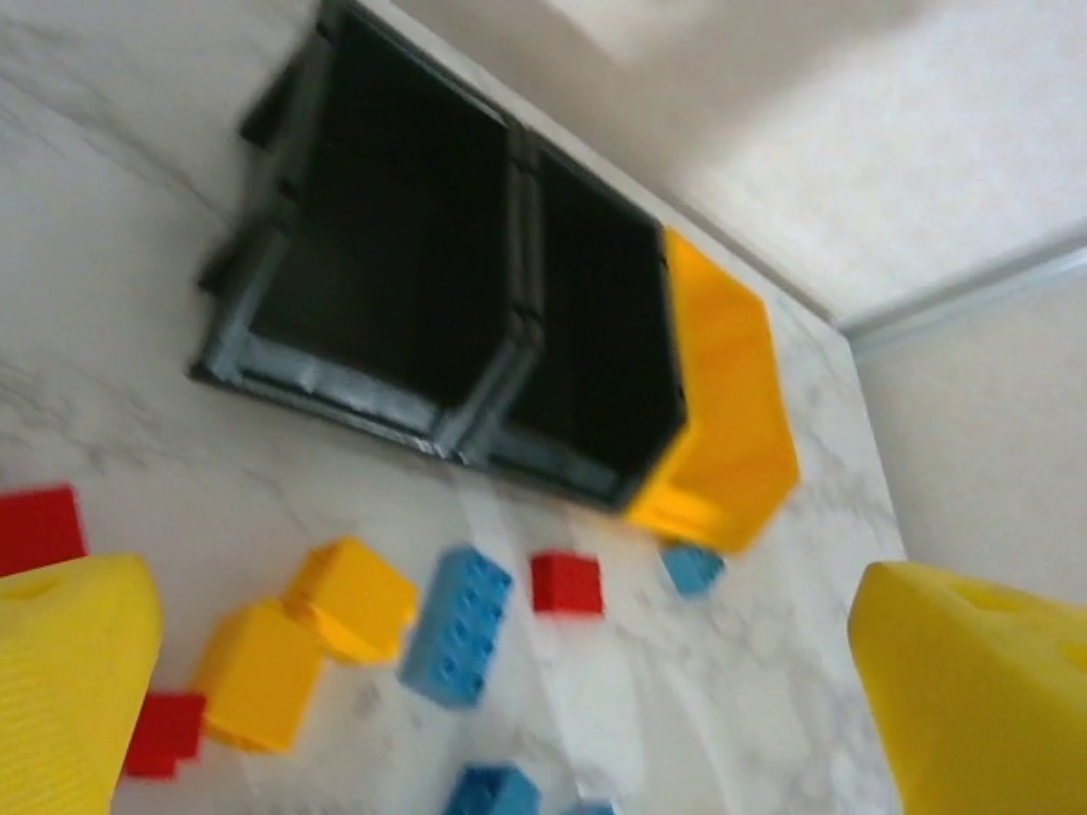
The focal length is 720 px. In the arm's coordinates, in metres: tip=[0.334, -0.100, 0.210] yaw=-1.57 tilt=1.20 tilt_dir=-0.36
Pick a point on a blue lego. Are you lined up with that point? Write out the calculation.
Blue lego: at (452, 645)
Where the gripper would land if lowered vertically: (72, 704)
Error right in the image ≈ 0.133 m
Error up in the image ≈ 0.034 m
Image right, in the arm's axes = (cos(yaw), sin(yaw)) = (cos(-1.57), sin(-1.57)) = (0.001, -1.000)
Image up, in the arm's axes = (-sin(yaw), cos(yaw)) = (1.000, 0.001)
Move = error right × image right + error up × image up = 0.133 × (0.001, -1.000) + 0.034 × (1.000, 0.001) = (0.034, -0.133) m
New position = tip + move = (0.334, -0.100) + (0.034, -0.133) = (0.368, -0.233) m
Length of the move = √(0.034² + (-0.133)²) = 0.137 m
Lined up (within 0.02 m)? 0.137 ≥ 0.02, so no
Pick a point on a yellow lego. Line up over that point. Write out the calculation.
Yellow lego: at (346, 593)
Where the gripper would land if lowered vertically: (72, 704)
Error right in the image ≈ 0.074 m
Error up in the image ≈ 0.043 m
Image right, in the arm's axes = (cos(yaw), sin(yaw)) = (cos(-1.57), sin(-1.57)) = (0.001, -1.000)
Image up, in the arm's axes = (-sin(yaw), cos(yaw)) = (1.000, 0.001)
Move = error right × image right + error up × image up = 0.074 × (0.001, -1.000) + 0.043 × (1.000, 0.001) = (0.043, -0.074) m
New position = tip + move = (0.334, -0.100) + (0.043, -0.074) = (0.377, -0.174) m
Length of the move = √(0.043² + (-0.074)²) = 0.086 m
Lined up before the move (within 0.02 m)? 0.086 ≥ 0.02, so no
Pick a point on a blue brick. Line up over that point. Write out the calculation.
Blue brick: at (489, 788)
Where the gripper would land if lowered vertically: (72, 704)
Error right in the image ≈ 0.157 m
Error up in the image ≈ -0.018 m
Image right, in the arm's axes = (cos(yaw), sin(yaw)) = (cos(-1.57), sin(-1.57)) = (0.001, -1.000)
Image up, in the arm's axes = (-sin(yaw), cos(yaw)) = (1.000, 0.001)
Move = error right × image right + error up × image up = 0.157 × (0.001, -1.000) + (-0.018) × (1.000, 0.001) = (-0.018, -0.157) m
New position = tip + move = (0.334, -0.100) + (-0.018, -0.157) = (0.316, -0.257) m
Length of the move = √((-0.018)² + (-0.157)²) = 0.158 m
Lined up before the move (within 0.02 m)? 0.158 ≥ 0.02, so no
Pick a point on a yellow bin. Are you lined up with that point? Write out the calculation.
Yellow bin: at (726, 474)
Where the gripper would land if lowered vertically: (72, 704)
Error right in the image ≈ 0.355 m
Error up in the image ≈ 0.175 m
Image right, in the arm's axes = (cos(yaw), sin(yaw)) = (cos(-1.57), sin(-1.57)) = (0.001, -1.000)
Image up, in the arm's axes = (-sin(yaw), cos(yaw)) = (1.000, 0.001)
Move = error right × image right + error up × image up = 0.355 × (0.001, -1.000) + 0.175 × (1.000, 0.001) = (0.175, -0.355) m
New position = tip + move = (0.334, -0.100) + (0.175, -0.355) = (0.509, -0.455) m
Length of the move = √(0.175² + (-0.355)²) = 0.396 m
Lined up (within 0.02 m)? 0.396 ≥ 0.02, so no
